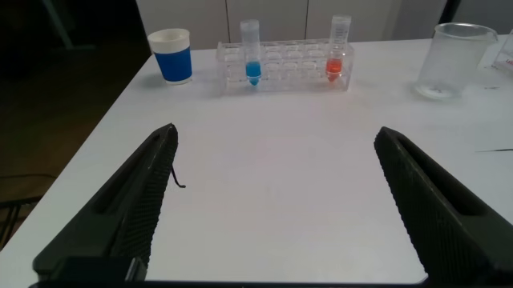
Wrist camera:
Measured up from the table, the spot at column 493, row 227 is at 186 millimeters.
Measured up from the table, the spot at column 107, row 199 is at 189 millimeters.
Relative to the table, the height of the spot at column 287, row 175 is 0 millimeters.
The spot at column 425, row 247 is 169 millimeters above the table.
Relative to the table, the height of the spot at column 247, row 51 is 74 millimeters.
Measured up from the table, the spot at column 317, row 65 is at 46 millimeters.
